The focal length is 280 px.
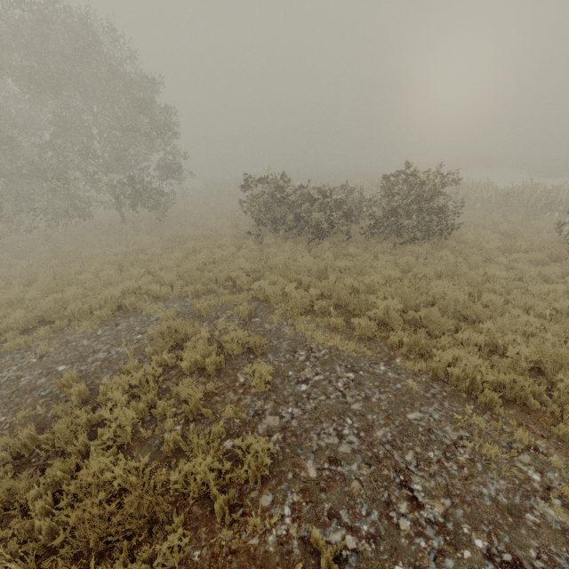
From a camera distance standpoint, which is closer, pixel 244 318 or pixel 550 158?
pixel 244 318

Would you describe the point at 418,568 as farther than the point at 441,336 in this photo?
No

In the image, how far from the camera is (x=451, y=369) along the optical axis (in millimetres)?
5688

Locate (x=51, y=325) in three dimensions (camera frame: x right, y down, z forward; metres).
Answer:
(-7.27, 1.29, 8.86)

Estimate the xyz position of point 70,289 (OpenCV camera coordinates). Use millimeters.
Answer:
(-7328, 168, 9750)

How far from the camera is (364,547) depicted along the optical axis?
3434mm

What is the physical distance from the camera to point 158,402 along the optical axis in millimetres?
5406

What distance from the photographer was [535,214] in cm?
1594

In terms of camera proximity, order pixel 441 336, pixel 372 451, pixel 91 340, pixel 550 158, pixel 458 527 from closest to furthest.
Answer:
pixel 458 527 < pixel 372 451 < pixel 441 336 < pixel 91 340 < pixel 550 158

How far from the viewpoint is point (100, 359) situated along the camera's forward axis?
7133 millimetres

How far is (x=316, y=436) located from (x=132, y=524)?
2.77 meters

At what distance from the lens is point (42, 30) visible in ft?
47.6

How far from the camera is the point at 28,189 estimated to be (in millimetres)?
16891

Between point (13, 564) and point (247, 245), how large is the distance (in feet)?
38.5

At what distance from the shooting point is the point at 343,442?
4688 mm

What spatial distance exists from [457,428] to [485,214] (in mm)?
15088

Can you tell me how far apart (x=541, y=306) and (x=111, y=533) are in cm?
1019

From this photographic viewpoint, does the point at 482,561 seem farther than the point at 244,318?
No

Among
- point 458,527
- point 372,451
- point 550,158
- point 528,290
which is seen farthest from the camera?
point 550,158

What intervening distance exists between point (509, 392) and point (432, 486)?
2.55m

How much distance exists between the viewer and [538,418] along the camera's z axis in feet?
16.0
